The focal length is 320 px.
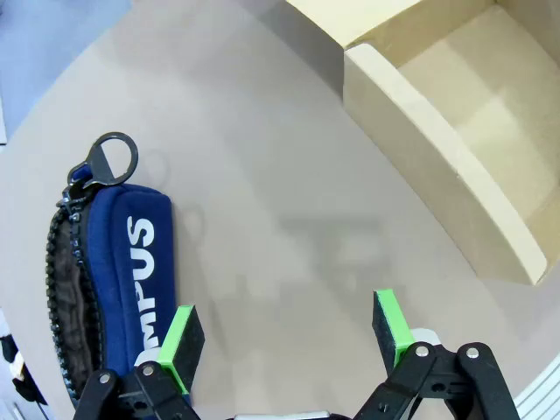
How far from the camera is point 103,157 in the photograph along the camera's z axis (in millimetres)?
210

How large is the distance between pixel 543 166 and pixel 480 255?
12.4 cm

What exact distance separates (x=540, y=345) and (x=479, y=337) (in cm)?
7.4

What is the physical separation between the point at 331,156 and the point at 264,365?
181 mm

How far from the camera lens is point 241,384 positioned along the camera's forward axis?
24.3cm

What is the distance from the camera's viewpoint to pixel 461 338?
0.719 feet

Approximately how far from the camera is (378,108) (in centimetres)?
19.7

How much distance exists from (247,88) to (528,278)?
26.7cm

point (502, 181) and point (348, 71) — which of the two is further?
point (502, 181)

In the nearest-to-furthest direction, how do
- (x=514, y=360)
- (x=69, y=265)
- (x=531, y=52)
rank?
(x=69, y=265) → (x=514, y=360) → (x=531, y=52)

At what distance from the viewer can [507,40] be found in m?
0.235

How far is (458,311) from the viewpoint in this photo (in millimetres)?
223

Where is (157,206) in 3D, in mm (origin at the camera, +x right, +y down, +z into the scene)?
(-100, -7, 242)

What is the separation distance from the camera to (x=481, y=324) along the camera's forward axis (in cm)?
21.7

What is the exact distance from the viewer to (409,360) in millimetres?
88

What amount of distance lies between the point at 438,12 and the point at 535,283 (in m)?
0.212

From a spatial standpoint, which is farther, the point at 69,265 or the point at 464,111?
the point at 464,111

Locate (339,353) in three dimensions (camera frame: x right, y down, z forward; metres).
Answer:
(0.047, 0.111, 0.235)

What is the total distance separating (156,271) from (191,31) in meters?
0.251

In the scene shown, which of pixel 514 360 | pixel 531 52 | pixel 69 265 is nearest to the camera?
pixel 69 265

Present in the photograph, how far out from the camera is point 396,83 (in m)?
0.168

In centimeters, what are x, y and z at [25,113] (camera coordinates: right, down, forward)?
(-36.3, -14.4, 33.0)

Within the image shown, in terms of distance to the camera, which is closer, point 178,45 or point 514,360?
point 514,360
